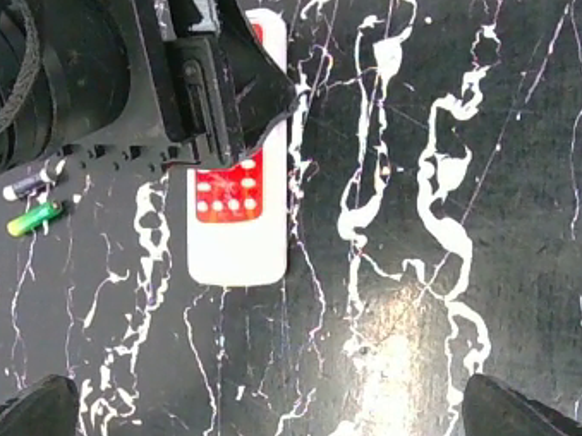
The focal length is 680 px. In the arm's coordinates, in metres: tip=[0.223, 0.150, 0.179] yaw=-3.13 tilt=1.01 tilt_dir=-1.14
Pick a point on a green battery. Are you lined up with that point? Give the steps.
Green battery: pixel (23, 225)
Where the gripper would land if it went straight down: (489, 352)
Error right in the picture ≈ -0.287 m
Error up in the picture ≈ 0.076 m
Picture right, in the arm's axes = (cos(yaw), sin(yaw)) = (cos(-3.13), sin(-3.13)) = (-1.000, -0.012)
Picture up, in the arm's axes = (-sin(yaw), cos(yaw)) = (0.012, -1.000)
Move = error right · picture right + error up · picture up = -0.287 · (-1.000, -0.012) + 0.076 · (0.012, -1.000) = (0.288, -0.073) m
Target = tip + move = (0.223, 0.150) + (0.288, -0.073) = (0.511, 0.077) m
Length of the move = √(0.288² + (-0.073)²) = 0.297 m
Lined up (within 0.02 m)? 0.297 ≥ 0.02, so no
